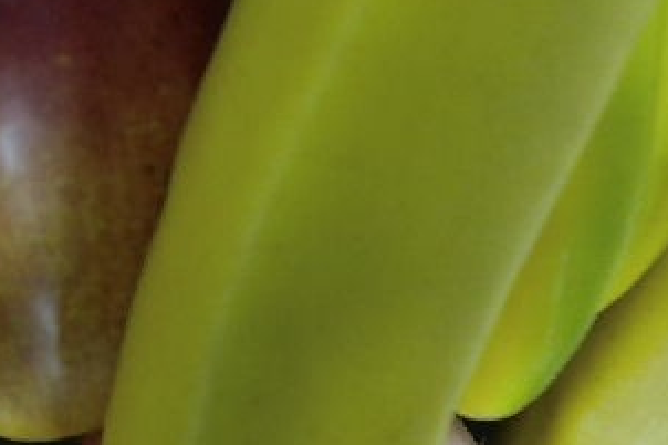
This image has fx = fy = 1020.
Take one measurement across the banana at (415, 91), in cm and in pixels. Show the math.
True span ≈ 3.8 cm
Edges: (234, 9), (572, 163)
Span in the image = sqrt((572 - 234)^2 + (163 - 9)^2) = 371 px
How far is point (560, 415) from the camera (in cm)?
17.9
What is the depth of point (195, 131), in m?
0.12
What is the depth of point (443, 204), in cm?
10.1
